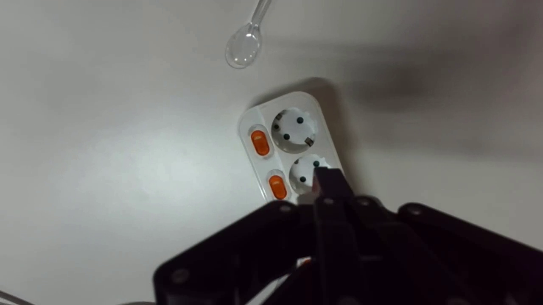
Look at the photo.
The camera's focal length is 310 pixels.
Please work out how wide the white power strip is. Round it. 7cm
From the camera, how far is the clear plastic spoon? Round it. 28cm
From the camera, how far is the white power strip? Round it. 28cm
